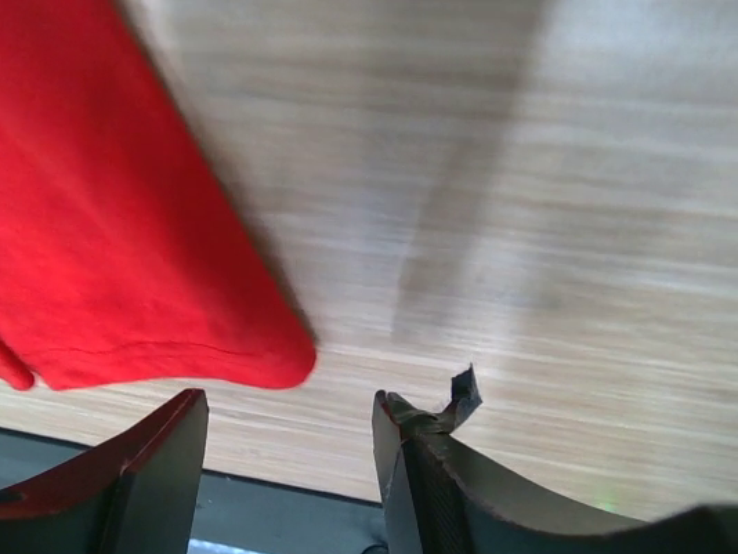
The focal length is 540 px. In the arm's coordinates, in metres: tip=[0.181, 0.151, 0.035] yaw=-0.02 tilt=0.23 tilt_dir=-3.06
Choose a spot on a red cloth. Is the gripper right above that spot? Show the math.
Red cloth: at (49, 228)
Where the gripper would land: (305, 335)
Error right in the picture ≈ -0.074 m
Error up in the picture ≈ 0.028 m
Picture right, in the arm's axes = (cos(yaw), sin(yaw)) = (cos(-0.02), sin(-0.02)) = (1.000, -0.020)
Picture up, in the arm's axes = (-sin(yaw), cos(yaw)) = (0.020, 1.000)
Move = error right × picture right + error up × picture up = -0.074 × (1.000, -0.020) + 0.028 × (0.020, 1.000) = (-0.073, 0.029) m
Goal = tip + move = (0.181, 0.151) + (-0.073, 0.029) = (0.108, 0.180) m
Length of the move = √((-0.073)² + 0.029²) = 0.079 m
Lined up (within 0.02 m)? 0.079 ≥ 0.02, so no
